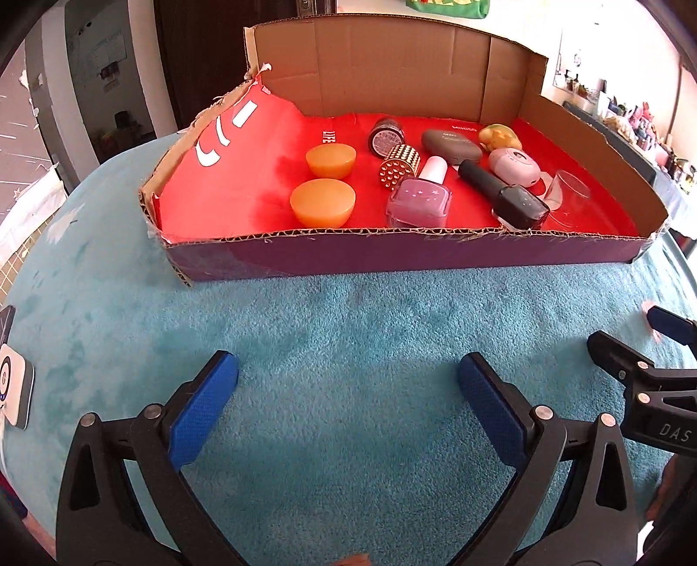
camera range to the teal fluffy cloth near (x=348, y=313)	12.4 centimeters.
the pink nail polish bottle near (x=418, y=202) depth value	14.1 centimeters.
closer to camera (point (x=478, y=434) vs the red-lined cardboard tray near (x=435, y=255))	Point (x=478, y=434).
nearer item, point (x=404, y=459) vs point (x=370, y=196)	Point (x=404, y=459).
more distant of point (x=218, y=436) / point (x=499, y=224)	Point (x=499, y=224).
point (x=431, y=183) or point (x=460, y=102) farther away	Point (x=460, y=102).
